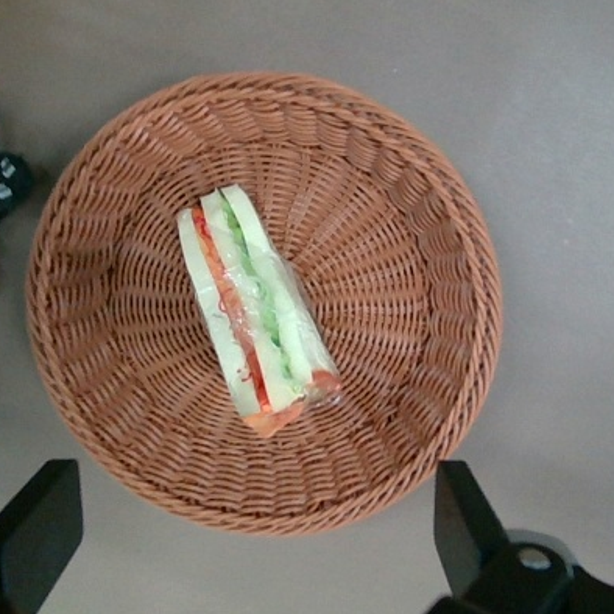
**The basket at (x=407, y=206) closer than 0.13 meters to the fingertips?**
No.

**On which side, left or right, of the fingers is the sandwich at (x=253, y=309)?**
left

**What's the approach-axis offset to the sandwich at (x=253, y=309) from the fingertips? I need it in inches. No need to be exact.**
7

